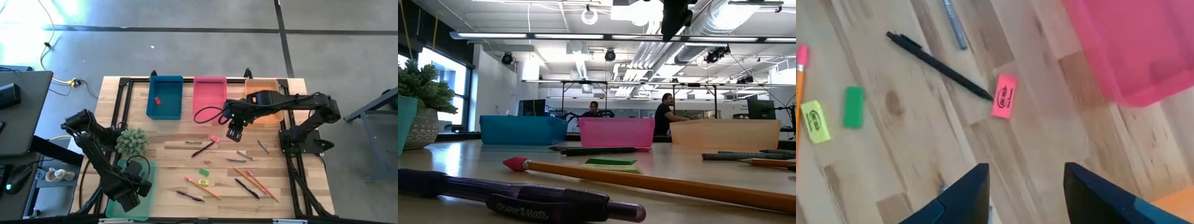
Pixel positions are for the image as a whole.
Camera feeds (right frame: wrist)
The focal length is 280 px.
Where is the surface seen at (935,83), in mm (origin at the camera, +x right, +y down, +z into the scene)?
(-69, -33, 330)

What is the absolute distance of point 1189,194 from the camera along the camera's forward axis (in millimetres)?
307

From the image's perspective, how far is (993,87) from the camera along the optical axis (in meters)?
0.33

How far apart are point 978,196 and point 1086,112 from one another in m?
0.27

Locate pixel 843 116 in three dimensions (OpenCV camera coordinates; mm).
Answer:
(-181, 5, 335)

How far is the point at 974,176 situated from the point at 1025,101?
0.787 ft

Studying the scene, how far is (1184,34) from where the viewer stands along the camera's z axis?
0.32m

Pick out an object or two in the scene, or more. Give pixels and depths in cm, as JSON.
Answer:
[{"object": "grey crayon", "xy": [952, 14], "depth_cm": 32.8}, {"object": "green eraser", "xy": [854, 107], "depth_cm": 33.3}, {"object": "black pen", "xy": [938, 64], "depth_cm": 32.7}, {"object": "pink eraser", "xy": [1005, 94], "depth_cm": 32.0}, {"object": "yellow eraser", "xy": [814, 120], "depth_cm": 33.6}]

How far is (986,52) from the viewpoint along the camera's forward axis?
32.8 cm

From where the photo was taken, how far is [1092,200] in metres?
0.08

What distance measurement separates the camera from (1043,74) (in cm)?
32.4

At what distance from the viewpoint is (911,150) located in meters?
0.33

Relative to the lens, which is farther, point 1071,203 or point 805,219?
point 805,219

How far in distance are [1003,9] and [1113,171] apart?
0.23 m

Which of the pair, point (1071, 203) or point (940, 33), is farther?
point (940, 33)

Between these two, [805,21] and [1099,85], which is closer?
[1099,85]

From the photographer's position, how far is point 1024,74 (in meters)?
0.33

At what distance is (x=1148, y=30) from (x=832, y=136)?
39.1 cm
